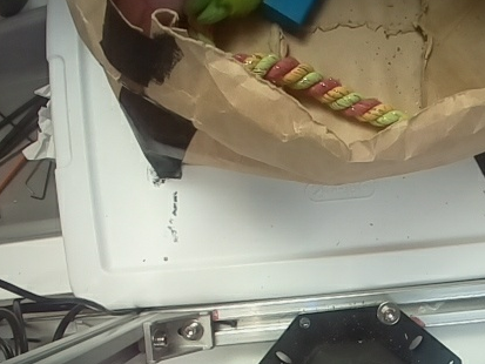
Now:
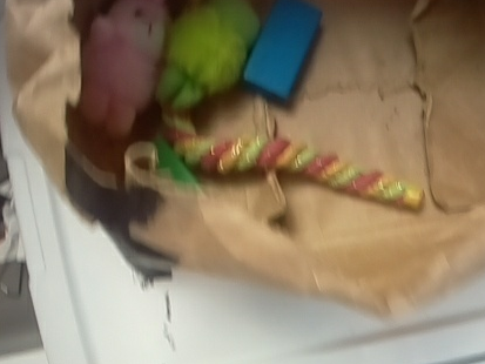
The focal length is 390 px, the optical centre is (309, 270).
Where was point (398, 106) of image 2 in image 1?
[401, 45]
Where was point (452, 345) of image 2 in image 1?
[429, 265]
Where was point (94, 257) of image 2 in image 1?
[114, 155]
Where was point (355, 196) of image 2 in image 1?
[352, 121]
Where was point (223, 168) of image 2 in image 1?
hidden
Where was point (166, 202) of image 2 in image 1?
[179, 49]
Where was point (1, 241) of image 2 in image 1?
[34, 143]
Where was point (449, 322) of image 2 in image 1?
[427, 244]
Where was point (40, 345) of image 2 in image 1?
[59, 230]
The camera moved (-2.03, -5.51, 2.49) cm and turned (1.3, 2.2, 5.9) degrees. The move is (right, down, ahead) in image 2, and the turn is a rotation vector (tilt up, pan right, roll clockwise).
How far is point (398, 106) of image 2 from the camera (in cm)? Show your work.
In image 1: (401, 45)
Lens distortion: too large to triangulate
Depth by eye ≈ 26.6 cm
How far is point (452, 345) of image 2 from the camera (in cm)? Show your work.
In image 1: (429, 265)
Lens distortion: small
Without the rotation = (429, 265) rotated by (-1.3, -2.2, -5.9) degrees = (412, 262)
Shift in y = 262 − 345 = -83 px
Pixels from centre = 262 − 270 = -8 px
Depth = (focal length × move down − pixels from centre × move ahead) ÷ shift = (390 × (-5.51) − (-8) × 2.49) ÷ (-83) = (-2148.9 − (-19.92)) ÷ (-83) = -2128.98 ÷ (-83) = 25.7 cm
